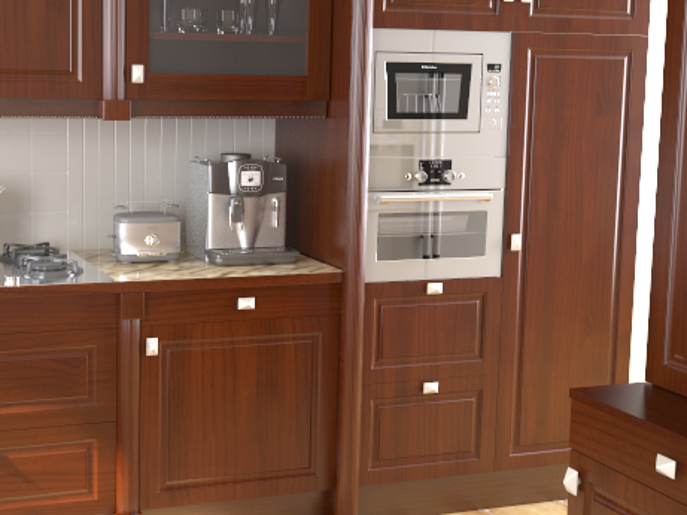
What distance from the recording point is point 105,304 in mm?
3654

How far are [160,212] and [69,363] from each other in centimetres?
59

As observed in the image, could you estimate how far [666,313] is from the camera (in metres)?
2.66

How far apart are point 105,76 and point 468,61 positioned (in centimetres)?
111

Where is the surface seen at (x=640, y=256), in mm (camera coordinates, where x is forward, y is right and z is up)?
(5099, 1129, 4)

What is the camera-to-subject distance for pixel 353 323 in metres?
3.91

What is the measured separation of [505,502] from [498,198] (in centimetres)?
100

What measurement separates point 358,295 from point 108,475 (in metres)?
0.89

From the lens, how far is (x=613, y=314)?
14.4 feet

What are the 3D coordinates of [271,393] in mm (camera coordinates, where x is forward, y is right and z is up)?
(3907, -213, -403)

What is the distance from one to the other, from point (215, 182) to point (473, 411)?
3.61 feet

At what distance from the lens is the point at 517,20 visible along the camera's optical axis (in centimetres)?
406

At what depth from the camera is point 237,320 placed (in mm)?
3831

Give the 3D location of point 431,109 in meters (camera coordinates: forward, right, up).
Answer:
(4.00, 0.26, 0.45)

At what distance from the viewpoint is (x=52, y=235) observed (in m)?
4.15

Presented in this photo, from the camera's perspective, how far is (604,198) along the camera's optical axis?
4290 mm

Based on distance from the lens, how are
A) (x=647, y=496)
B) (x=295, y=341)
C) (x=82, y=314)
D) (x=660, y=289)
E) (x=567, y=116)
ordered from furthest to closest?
(x=567, y=116) > (x=295, y=341) > (x=82, y=314) > (x=660, y=289) > (x=647, y=496)

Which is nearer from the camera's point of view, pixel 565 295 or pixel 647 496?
pixel 647 496

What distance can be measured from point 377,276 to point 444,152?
43 cm

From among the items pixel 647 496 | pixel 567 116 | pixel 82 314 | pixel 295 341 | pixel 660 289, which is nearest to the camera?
pixel 647 496

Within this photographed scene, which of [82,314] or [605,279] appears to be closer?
[82,314]

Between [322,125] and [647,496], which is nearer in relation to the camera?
[647,496]

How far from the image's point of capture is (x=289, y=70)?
3906 mm
